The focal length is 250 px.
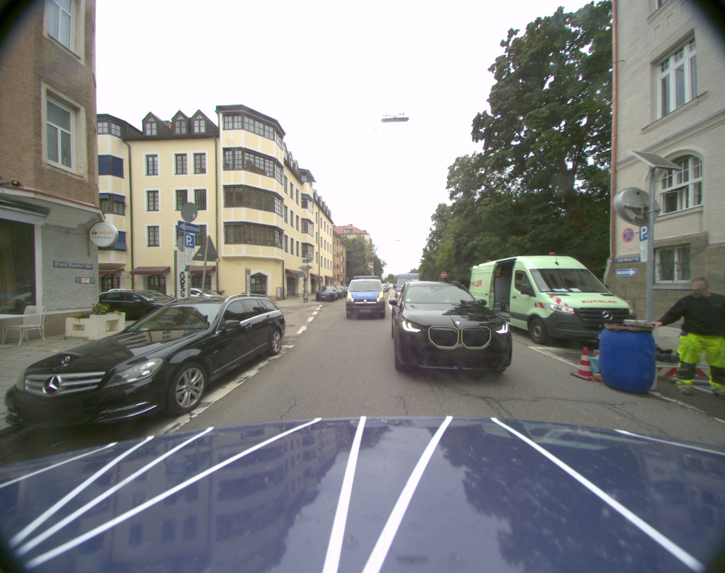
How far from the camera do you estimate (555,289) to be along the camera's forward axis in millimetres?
8053

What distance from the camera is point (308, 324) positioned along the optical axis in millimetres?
11434

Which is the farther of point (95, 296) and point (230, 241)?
point (230, 241)

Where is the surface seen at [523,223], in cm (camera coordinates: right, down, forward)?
(1372, -561, 2184)

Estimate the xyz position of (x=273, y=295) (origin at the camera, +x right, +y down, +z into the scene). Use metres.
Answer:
(-8.48, 0.61, 24.00)

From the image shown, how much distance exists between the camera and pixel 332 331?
969cm

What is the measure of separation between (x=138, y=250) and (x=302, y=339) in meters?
23.9

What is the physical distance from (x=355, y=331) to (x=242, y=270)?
16763mm

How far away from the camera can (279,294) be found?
24758mm

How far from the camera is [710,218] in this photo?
782 centimetres

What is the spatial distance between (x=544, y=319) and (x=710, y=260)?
6235mm

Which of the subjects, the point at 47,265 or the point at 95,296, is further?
the point at 95,296

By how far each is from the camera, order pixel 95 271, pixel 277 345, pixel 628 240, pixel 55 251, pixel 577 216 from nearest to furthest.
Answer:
1. pixel 277 345
2. pixel 628 240
3. pixel 55 251
4. pixel 95 271
5. pixel 577 216

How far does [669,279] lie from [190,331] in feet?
50.4

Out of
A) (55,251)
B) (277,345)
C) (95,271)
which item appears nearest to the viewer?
(277,345)

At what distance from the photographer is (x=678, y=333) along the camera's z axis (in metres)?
3.83

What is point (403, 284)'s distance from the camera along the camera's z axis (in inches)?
806

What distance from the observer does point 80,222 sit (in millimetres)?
7618

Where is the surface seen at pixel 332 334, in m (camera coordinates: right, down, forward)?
(-1.13, 1.59, 9.02)

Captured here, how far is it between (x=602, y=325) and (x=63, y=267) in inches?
570

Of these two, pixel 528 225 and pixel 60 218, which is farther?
pixel 528 225

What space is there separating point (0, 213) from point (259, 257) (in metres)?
16.8

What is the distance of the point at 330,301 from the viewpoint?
90.6 ft
